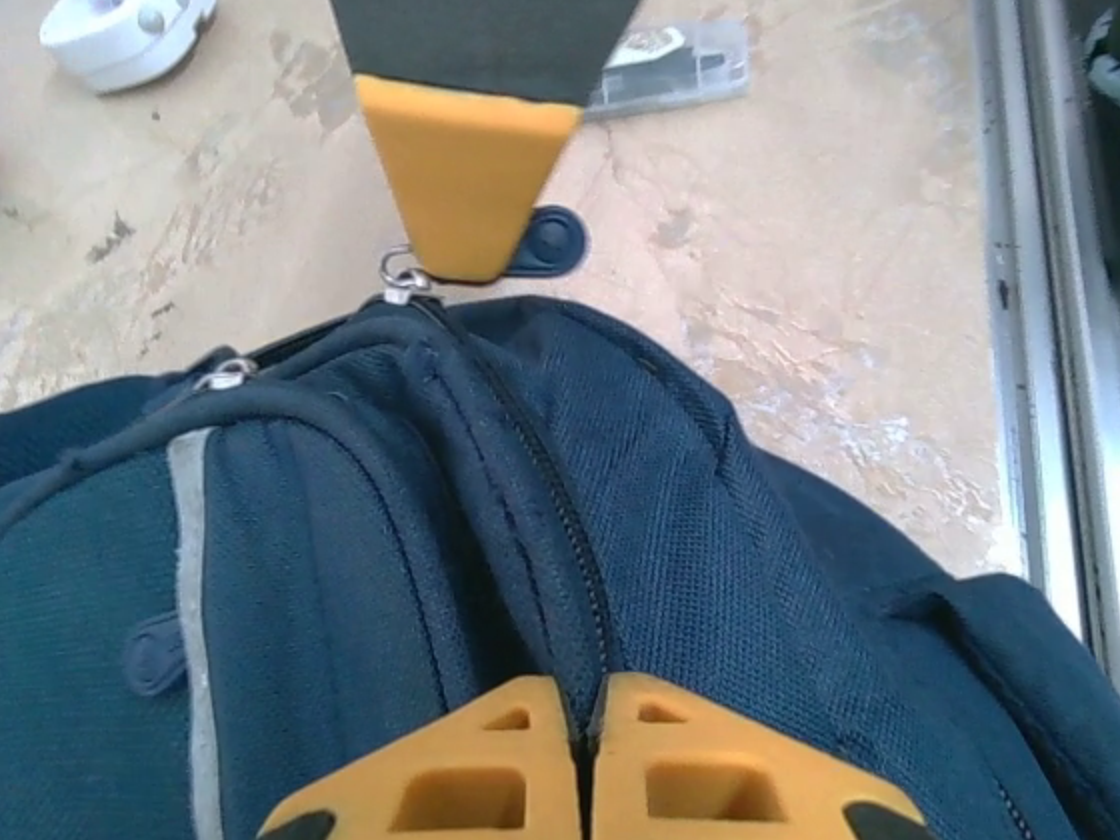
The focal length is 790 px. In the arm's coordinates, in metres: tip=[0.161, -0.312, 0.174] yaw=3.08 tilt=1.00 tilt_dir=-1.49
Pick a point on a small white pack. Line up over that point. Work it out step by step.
Small white pack: at (675, 69)
Going straight down, the gripper lands at: (719, 820)
Offset right in the picture ≈ 0.008 m, ignoring height (the point only appears left of the landing spot because of the viewpoint)
Offset up in the picture ≈ 0.317 m
Picture right, in the arm's axes = (cos(yaw), sin(yaw)) = (cos(3.08), sin(3.08)) = (-0.998, 0.062)
Picture up, in the arm's axes = (-sin(yaw), cos(yaw)) = (-0.062, -0.998)
Move = offset right · picture right + offset up · picture up = 0.008 · (-0.998, 0.062) + 0.317 · (-0.062, -0.998) = (-0.028, -0.316) m
Goal = tip + move = (0.161, -0.312) + (-0.028, -0.316) = (0.133, -0.628) m
Distance to move = √((-0.028)² + (-0.316)²) = 0.317 m
Lined up to begin with (within 0.02 m)? 0.317 ≥ 0.02, so no
